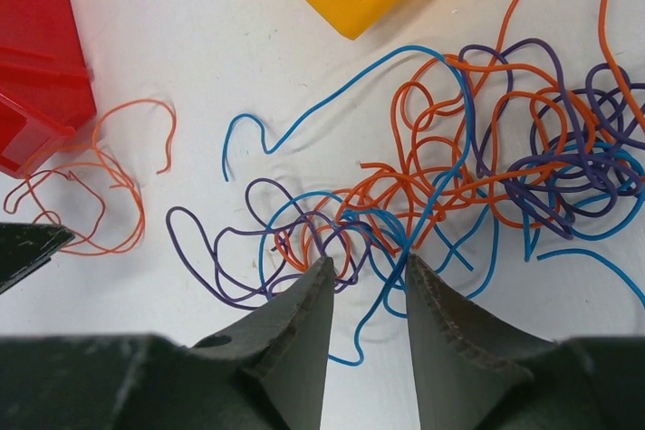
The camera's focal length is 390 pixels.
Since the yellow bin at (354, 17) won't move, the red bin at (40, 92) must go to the right in the image to meet it.
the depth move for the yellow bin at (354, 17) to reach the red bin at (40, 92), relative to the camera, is farther
